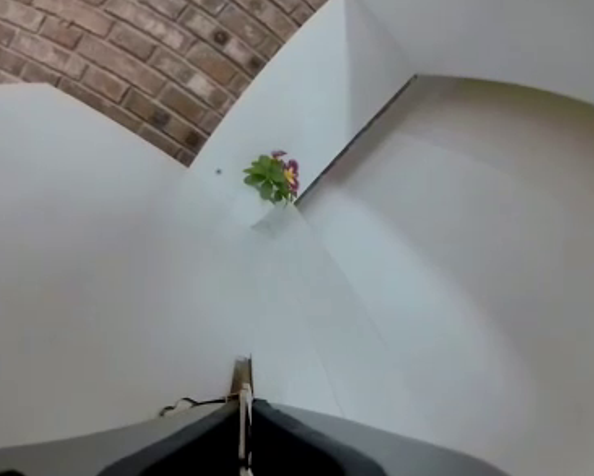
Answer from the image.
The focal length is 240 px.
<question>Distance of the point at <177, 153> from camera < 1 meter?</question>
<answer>yes</answer>
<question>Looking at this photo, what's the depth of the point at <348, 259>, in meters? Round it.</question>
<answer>I'd estimate 0.49 meters.</answer>
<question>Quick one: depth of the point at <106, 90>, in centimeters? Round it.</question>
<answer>The point at <106, 90> sits about 44 centimeters away.</answer>
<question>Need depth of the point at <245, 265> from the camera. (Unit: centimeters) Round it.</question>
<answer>Close to 33 centimeters.</answer>
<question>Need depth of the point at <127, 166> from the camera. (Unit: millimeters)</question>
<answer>Roughly 298 millimeters.</answer>
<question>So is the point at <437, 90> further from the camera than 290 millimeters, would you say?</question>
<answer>yes</answer>
